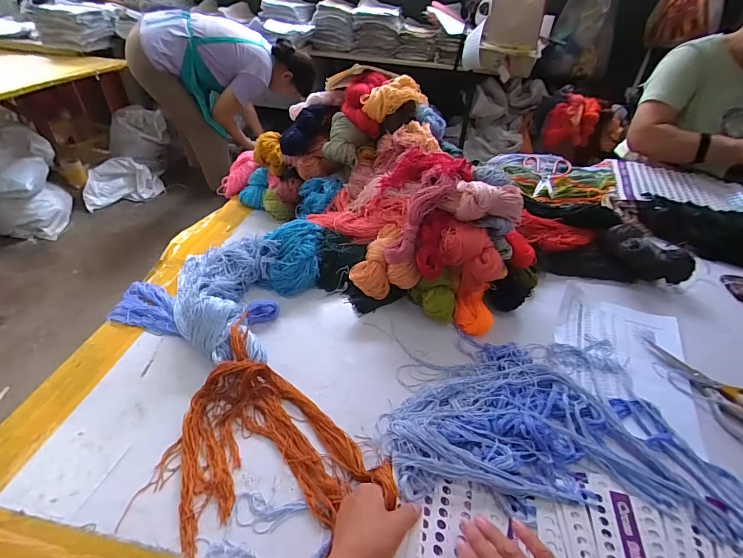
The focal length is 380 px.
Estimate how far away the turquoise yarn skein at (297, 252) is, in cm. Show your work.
Edge pixels: (293, 220), (293, 295)
Physical span parallel to the image plane ≈ 15.2 cm
Apparent span = 295 - 220 = 75 px
Distance from the camera = focal length × physical span / apparent span = 380 × 15.2 / 75 = 77.0 cm
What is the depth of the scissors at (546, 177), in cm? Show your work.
Edge pixels: (523, 165), (571, 165)
Physical span parallel to the image plane ≈ 14.7 cm
Apparent span = 571 - 523 = 48 px
Distance from the camera = focal length × physical span / apparent span = 380 × 14.7 / 48 = 116.4 cm
